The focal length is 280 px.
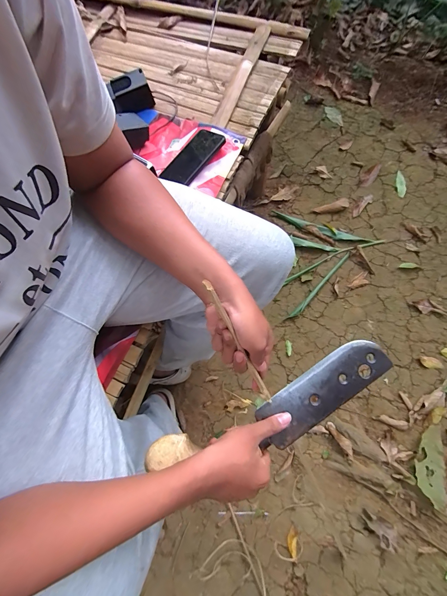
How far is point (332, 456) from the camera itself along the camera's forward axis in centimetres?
83.7

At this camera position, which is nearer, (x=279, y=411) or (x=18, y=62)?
(x=18, y=62)

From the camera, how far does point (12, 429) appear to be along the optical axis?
33.6 centimetres

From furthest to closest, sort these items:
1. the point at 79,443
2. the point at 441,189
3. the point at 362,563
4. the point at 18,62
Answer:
the point at 441,189
the point at 362,563
the point at 79,443
the point at 18,62

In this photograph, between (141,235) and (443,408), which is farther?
(443,408)

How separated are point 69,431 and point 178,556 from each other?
27.24 inches

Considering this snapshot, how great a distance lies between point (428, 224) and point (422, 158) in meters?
0.300

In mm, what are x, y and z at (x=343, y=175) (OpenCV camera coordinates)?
(480, -487, 1108)

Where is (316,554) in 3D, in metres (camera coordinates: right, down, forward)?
(0.258, 0.708, 0.766)

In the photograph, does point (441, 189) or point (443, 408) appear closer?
point (443, 408)

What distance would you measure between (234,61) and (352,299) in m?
0.780

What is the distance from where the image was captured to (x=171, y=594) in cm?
75.3

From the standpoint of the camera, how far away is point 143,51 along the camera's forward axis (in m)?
0.737

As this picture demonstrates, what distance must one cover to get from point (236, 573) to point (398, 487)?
0.511m

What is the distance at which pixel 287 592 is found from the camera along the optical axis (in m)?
0.748

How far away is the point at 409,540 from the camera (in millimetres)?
759

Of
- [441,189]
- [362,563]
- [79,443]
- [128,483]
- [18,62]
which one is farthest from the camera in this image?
[441,189]

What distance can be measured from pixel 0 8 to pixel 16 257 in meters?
0.175

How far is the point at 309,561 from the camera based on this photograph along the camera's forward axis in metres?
0.763

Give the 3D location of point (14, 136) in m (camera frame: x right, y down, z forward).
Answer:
(-0.166, -0.129, 0.221)

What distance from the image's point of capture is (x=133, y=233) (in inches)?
14.44

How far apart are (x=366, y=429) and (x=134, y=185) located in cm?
93.0

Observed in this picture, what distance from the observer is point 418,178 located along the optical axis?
3.577ft
